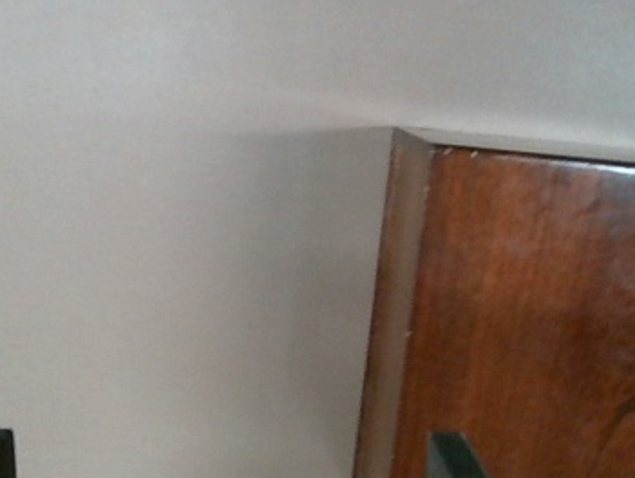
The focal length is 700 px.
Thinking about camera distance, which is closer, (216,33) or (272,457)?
(216,33)

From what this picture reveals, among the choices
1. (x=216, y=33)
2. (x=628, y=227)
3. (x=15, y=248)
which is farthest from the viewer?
(x=15, y=248)

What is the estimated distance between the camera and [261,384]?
659mm

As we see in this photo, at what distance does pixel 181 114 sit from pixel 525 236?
0.327 m

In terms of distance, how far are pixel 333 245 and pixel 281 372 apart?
129 mm

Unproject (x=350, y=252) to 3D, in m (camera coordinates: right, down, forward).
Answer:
(0.028, 0.012, 0.633)

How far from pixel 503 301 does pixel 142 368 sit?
1.216 feet

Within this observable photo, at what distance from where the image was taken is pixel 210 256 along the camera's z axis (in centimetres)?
63.4

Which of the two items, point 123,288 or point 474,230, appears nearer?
point 474,230

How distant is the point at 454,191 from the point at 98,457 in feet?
1.512

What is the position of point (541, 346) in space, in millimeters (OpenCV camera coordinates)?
(131, 63, 427)

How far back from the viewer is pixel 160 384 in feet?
2.163

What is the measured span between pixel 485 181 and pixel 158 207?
32.4 centimetres

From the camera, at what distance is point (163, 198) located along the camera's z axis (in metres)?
0.624

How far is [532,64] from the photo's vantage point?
0.600 m

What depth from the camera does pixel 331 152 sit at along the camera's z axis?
61.5 centimetres

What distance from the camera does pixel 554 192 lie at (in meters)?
0.409

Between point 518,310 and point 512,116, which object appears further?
point 512,116

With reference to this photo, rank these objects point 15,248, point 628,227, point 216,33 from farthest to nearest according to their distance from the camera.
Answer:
point 15,248
point 216,33
point 628,227

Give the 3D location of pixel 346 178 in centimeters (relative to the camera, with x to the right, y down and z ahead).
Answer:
(2.4, -5.4, 62.0)

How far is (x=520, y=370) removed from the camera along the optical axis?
1.411 ft

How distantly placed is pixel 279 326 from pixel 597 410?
29.4cm

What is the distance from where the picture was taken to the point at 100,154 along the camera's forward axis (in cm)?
61.6
